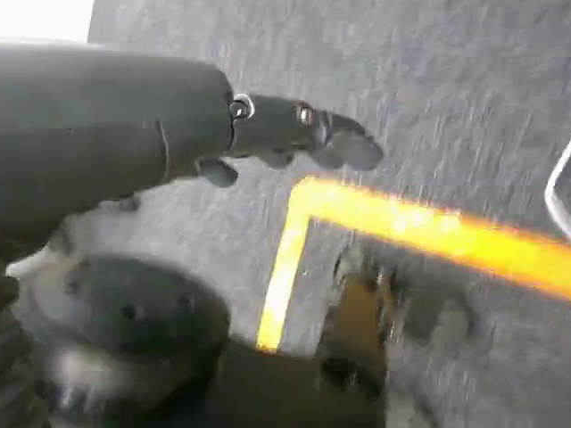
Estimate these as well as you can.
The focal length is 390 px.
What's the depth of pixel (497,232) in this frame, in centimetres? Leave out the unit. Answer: 63.0
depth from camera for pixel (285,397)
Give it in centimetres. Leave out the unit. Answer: 26.1
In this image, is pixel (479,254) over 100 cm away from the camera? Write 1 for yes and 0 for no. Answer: 0
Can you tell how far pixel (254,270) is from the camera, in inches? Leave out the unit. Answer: 38.1
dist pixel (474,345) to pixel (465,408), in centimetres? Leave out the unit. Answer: 10.5
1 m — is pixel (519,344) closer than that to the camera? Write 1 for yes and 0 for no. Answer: 1
